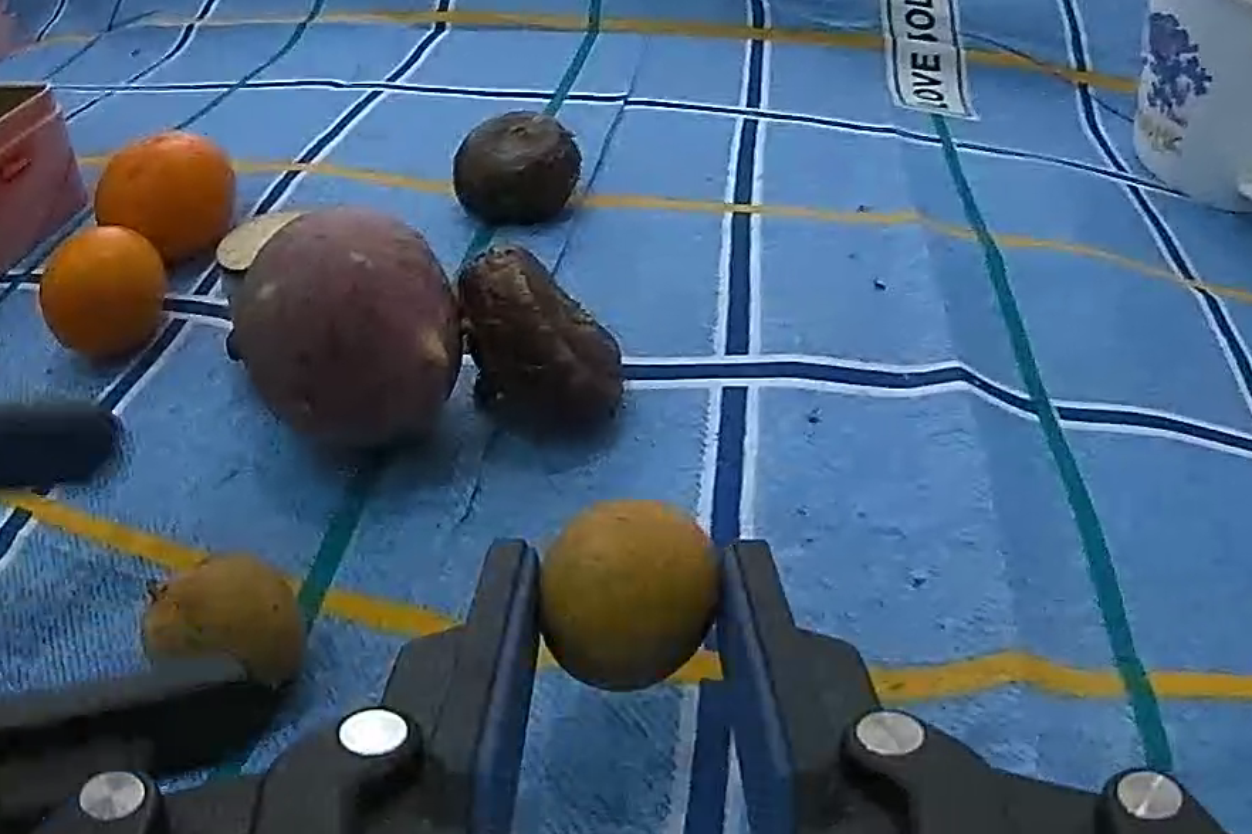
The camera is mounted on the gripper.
Operator: Shifting the orange located at (x=101, y=282) which way, left or right in the camera view, would widen the horizontal gap between it and the small dark fruit located at (x=520, y=160)?
Robot: left
Operator: The arm must reach the orange located at (x=101, y=282), starting from the small dark fruit located at (x=520, y=160); which direction across the image is that, left or right?
Robot: left
